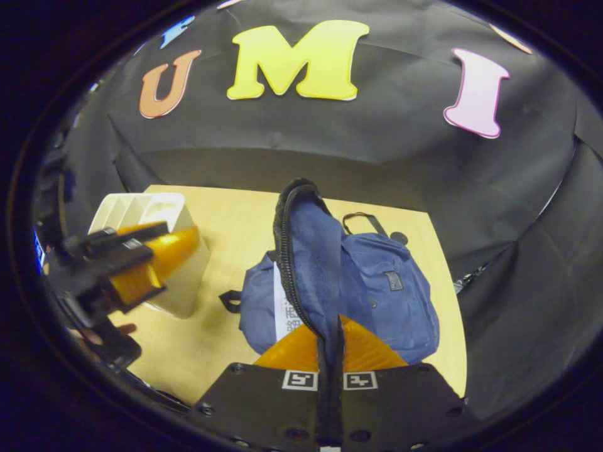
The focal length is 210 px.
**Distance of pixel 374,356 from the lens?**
Approx. 0.079 meters

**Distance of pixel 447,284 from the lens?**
Approx. 0.356 meters

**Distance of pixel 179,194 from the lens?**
Approx. 0.312 meters

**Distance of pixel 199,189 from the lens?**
Approx. 0.592 meters

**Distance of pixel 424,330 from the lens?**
Approx. 0.255 meters

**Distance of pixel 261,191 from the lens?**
Approx. 0.575 meters

